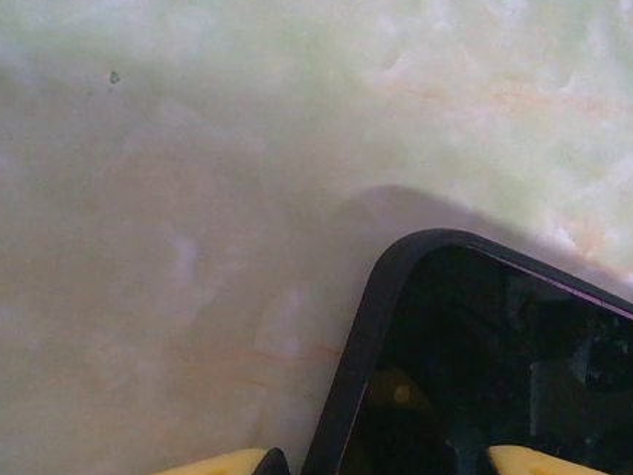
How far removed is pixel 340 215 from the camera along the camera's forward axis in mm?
101

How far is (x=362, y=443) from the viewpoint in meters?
0.09

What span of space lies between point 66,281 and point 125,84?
30 mm

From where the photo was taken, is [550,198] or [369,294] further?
[550,198]

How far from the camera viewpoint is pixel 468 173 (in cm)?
11.1

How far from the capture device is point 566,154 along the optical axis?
0.12 meters

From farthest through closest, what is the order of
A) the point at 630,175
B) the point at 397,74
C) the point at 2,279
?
the point at 630,175 → the point at 397,74 → the point at 2,279

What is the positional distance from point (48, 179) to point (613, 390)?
0.366 feet

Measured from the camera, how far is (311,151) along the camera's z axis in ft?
0.32

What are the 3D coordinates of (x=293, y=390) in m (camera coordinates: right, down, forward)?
(-0.004, 0.026, 0.096)

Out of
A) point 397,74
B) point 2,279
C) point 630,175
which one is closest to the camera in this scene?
point 2,279

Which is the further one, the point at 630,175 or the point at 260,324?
the point at 630,175

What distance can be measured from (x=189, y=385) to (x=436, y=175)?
0.191ft

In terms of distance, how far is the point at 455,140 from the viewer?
11.0cm

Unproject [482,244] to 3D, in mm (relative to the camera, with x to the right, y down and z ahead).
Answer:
(30, 1, 100)

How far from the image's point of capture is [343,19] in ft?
0.33

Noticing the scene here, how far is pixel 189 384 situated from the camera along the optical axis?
3.54 inches

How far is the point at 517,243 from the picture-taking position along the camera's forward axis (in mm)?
116

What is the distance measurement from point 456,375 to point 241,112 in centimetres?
5.7

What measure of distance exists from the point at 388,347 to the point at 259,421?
2.5cm

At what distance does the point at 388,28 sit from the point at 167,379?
0.236 ft

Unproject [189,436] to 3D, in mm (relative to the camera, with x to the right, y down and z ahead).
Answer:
(-20, 31, 90)

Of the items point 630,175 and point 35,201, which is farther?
point 630,175
